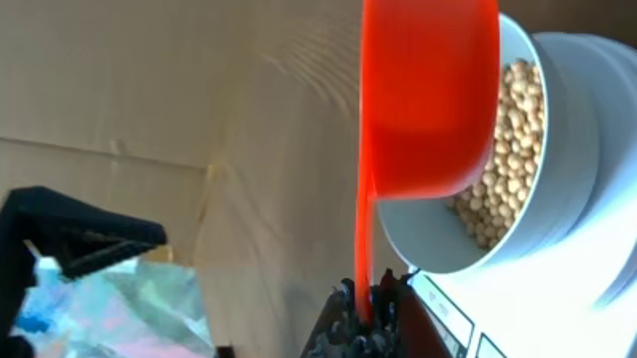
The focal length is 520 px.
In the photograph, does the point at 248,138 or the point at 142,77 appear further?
the point at 142,77

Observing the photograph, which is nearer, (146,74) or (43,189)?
(43,189)

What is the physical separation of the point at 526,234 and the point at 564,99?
5.2cm

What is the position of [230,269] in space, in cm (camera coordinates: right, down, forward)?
(-13.3, 13.8, 82.6)

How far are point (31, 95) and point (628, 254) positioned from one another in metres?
0.942

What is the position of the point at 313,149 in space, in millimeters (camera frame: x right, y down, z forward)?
(-4, -34, 588)

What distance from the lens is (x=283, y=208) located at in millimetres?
648

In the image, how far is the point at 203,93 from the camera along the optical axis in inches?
38.71

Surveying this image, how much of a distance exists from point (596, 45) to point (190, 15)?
0.823m

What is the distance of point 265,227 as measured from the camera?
702 millimetres

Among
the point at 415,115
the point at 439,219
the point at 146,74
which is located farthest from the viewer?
the point at 146,74

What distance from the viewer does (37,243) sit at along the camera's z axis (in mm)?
321

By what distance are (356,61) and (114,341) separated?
0.887 meters

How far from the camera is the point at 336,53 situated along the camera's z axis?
571 millimetres

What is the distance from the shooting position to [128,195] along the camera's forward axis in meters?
1.016

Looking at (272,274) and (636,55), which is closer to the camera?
(636,55)

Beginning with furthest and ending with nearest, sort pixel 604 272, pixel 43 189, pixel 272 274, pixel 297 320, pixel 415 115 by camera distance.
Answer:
pixel 272 274 > pixel 297 320 > pixel 43 189 > pixel 604 272 > pixel 415 115

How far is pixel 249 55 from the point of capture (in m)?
0.921

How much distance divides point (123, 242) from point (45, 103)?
0.701m

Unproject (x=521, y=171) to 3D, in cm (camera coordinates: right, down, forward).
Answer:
(9.2, -0.3, 22.9)

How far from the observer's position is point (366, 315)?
0.287ft

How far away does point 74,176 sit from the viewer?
97.1 cm

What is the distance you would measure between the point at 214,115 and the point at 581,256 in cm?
86.7
